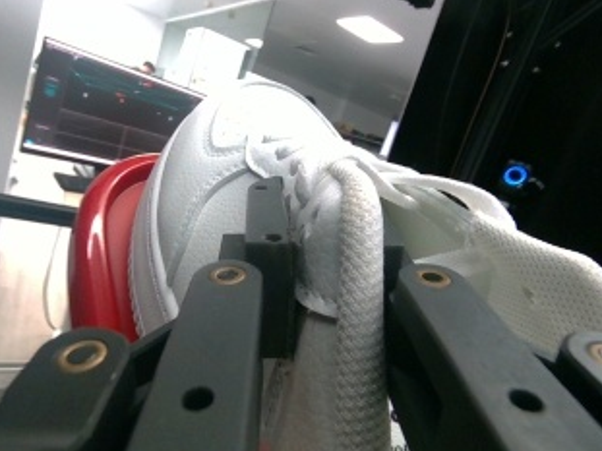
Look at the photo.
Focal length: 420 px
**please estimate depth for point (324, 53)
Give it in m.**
4.501 m.

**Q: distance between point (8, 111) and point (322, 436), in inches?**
58.1 in.

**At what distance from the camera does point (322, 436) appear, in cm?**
8.2 cm.

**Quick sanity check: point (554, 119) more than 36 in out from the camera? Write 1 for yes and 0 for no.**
1

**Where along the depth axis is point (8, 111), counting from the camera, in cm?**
120.4 cm.

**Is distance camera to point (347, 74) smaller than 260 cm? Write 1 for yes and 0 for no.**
0

